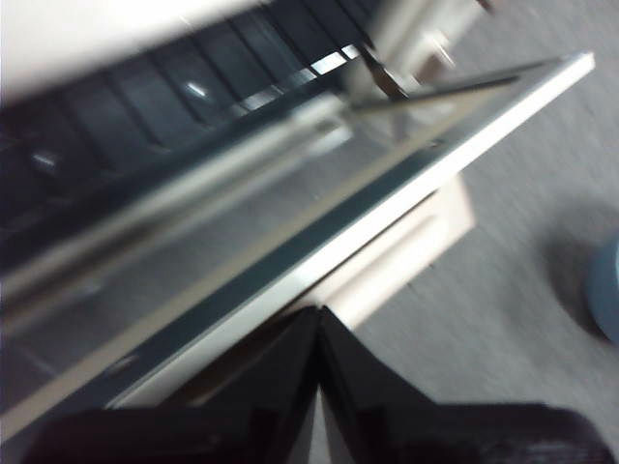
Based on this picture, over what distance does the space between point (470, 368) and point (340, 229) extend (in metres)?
0.24

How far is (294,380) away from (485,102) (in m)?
0.13

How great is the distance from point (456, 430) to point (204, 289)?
0.09 metres

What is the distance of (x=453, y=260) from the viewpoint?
1.099ft

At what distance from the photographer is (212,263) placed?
278mm

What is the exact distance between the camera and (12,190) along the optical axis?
0.683ft

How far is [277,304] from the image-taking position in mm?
114

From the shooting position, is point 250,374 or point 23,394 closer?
point 250,374

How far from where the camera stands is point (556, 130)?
396mm

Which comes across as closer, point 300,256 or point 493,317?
point 300,256

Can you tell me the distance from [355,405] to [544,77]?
13.6 cm

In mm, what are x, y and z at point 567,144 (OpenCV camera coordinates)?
(223, -79, 394)

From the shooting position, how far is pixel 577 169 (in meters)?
0.39

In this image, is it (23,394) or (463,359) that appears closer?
(23,394)

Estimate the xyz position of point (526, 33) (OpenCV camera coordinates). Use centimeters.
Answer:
(20.1, -19.1, 42.2)

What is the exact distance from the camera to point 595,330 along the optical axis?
347 millimetres

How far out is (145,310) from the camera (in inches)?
10.24
